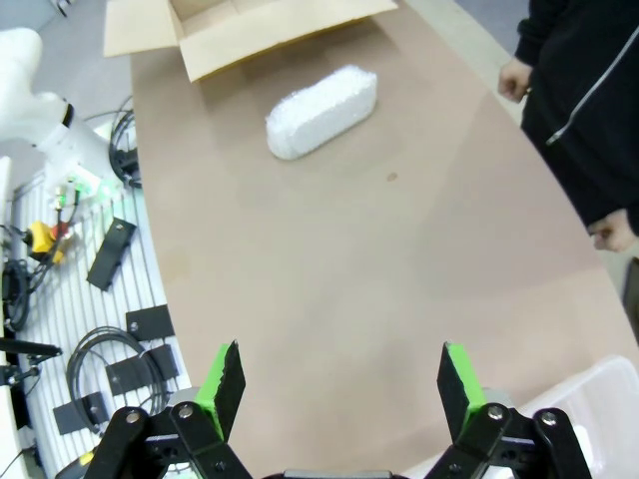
sensor-to-point at 239,30 distance: 0.485 m
estimated 3D distance, the point at 400,296 to the point at 275,237: 0.183 m
the point at 348,133 z distance from camera: 0.523 m
the point at 197,196 / the point at 239,30 distance: 0.271 m
depth reading for the point at 197,196: 0.517 m
lens-to-point at 273,193 distance: 0.504 m
camera range to the point at 400,296: 0.438 m
